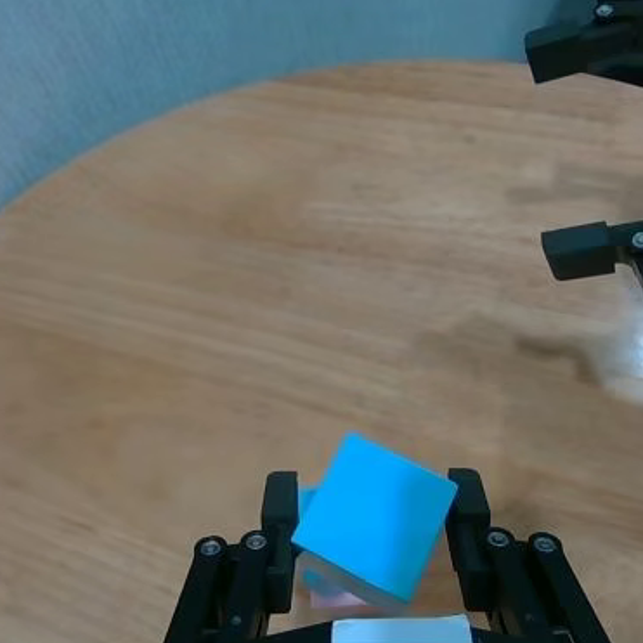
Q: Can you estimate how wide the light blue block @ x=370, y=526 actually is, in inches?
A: ~1.1 in
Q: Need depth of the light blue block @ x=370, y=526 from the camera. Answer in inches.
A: ~5.8 in
